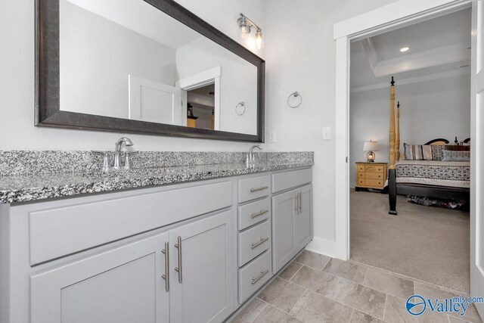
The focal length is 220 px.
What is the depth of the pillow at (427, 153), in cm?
457.4
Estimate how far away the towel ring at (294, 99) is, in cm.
224.0
